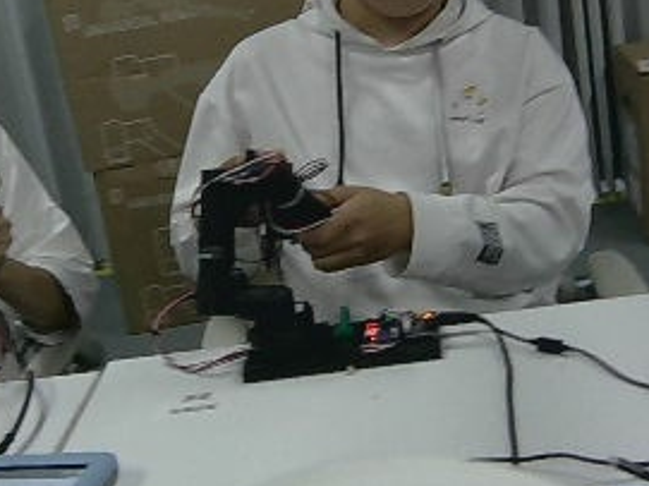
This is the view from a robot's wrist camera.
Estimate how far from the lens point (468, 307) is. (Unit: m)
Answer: 1.39
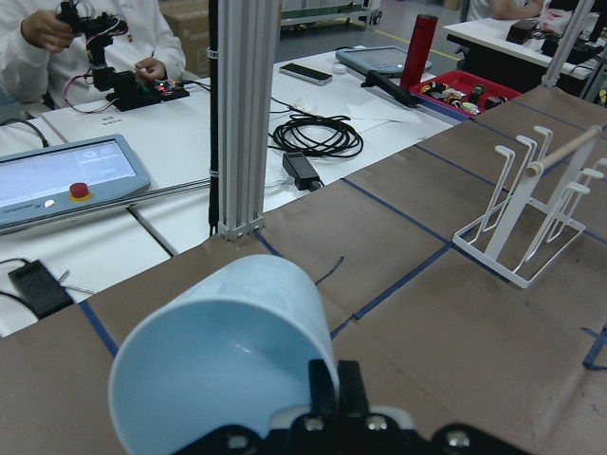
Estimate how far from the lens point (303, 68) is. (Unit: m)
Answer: 1.43
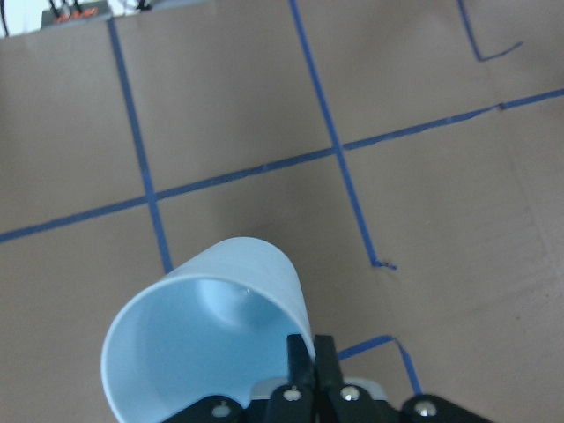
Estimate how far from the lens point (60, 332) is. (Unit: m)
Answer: 0.44
